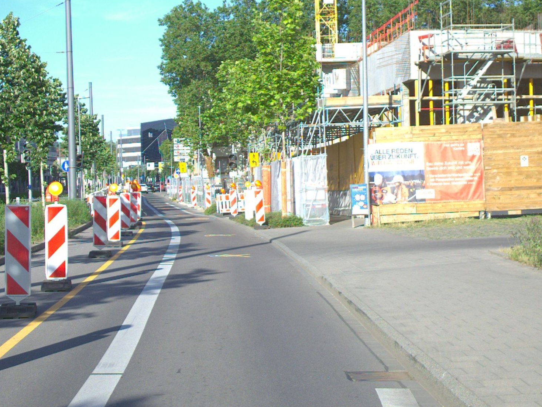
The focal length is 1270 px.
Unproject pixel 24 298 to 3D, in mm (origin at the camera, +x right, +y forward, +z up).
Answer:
(-2835, 14478, -1076)

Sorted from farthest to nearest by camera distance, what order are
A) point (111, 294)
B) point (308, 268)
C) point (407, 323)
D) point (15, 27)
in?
point (15, 27)
point (308, 268)
point (111, 294)
point (407, 323)

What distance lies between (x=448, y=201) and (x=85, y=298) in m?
20.8

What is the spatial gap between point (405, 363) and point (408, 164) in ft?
83.8

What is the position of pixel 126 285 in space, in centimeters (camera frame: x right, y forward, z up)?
(-218, 1914, -123)

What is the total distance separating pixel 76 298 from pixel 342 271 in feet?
18.0

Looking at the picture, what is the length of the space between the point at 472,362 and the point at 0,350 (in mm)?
4490

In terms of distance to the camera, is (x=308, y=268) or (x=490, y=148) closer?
(x=308, y=268)

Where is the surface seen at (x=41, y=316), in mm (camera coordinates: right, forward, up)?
(-2578, 14186, -1259)

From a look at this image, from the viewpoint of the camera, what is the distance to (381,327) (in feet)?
42.2

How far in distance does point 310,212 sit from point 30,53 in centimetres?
1177

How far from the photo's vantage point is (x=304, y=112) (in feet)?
162

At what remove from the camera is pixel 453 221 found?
35.4m

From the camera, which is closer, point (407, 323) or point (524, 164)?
point (407, 323)

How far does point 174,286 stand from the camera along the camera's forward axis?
1901cm

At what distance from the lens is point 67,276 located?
59.3 feet

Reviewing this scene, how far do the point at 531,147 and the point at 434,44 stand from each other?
1739cm

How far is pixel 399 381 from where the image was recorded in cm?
1025

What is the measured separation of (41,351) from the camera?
11.8m

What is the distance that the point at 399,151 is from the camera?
36.2 meters

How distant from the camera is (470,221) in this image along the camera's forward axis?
35434 millimetres

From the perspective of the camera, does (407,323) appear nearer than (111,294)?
Yes

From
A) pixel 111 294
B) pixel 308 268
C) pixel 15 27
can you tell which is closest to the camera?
pixel 111 294
